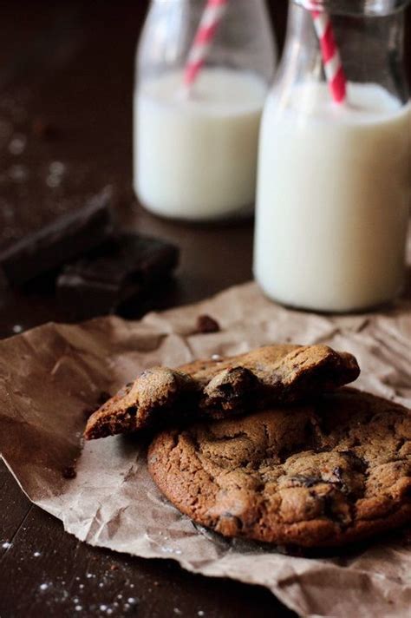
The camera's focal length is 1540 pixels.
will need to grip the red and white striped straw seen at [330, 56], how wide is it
Approx. 0.007 meters.
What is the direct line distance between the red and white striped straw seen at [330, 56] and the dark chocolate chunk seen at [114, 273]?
Approx. 0.132 meters.
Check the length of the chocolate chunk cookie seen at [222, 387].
Approx. 0.097 meters.
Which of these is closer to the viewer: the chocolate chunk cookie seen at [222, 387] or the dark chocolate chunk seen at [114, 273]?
The chocolate chunk cookie.
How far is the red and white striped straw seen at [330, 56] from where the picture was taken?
Approx. 0.629 meters.
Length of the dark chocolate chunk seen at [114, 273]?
Approx. 0.056 meters.
